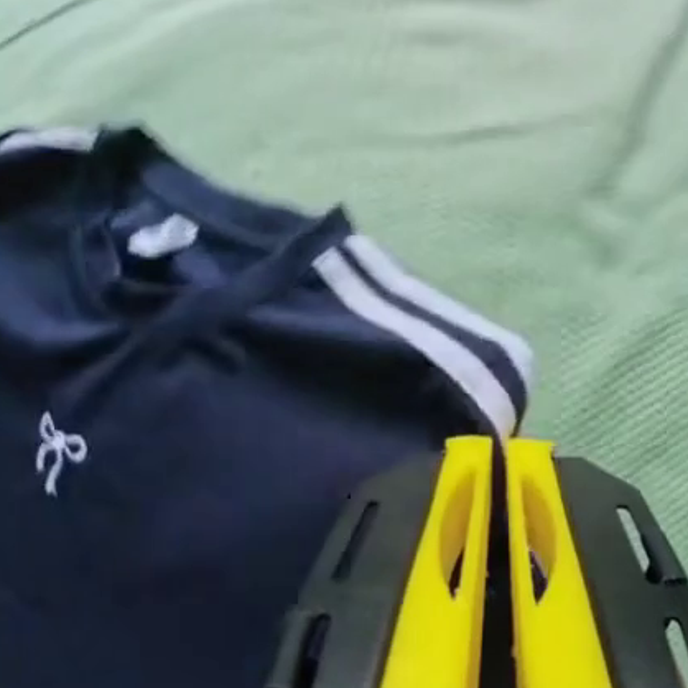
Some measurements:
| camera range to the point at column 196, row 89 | 0.329 metres. |
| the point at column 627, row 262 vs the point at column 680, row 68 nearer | The point at column 627, row 262. |
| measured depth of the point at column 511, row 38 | 0.330 metres. |
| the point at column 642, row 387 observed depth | 0.231 metres. |
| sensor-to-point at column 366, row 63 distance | 0.321 metres. |
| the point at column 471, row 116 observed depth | 0.297 metres. |
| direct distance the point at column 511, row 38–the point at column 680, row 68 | 0.174 metres. |
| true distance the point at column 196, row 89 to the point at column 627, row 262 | 0.332 metres. |
